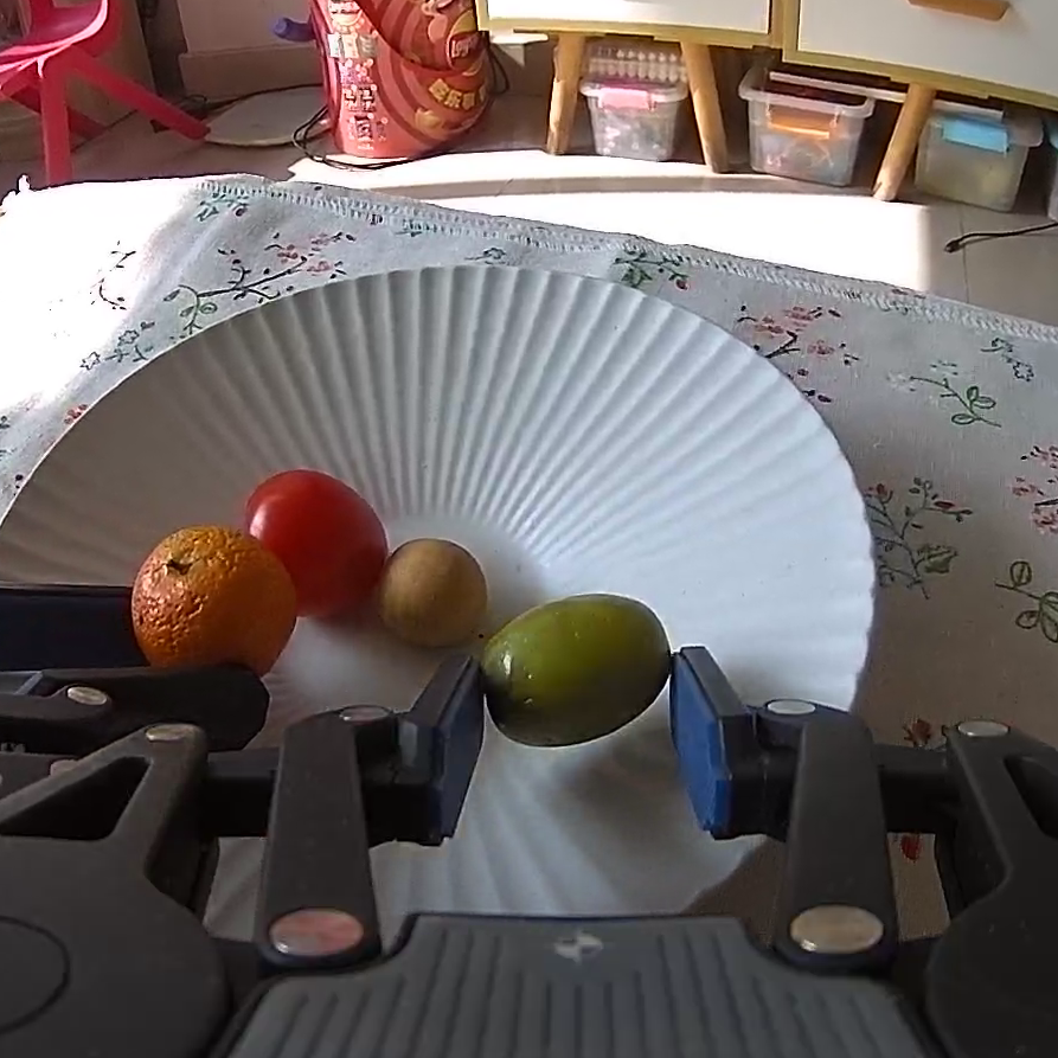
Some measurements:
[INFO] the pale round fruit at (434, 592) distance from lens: 19.5 cm.
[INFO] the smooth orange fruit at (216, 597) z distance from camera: 16.2 cm.
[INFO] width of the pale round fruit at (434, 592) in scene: 2.5 cm.
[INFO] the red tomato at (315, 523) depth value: 20.0 cm.
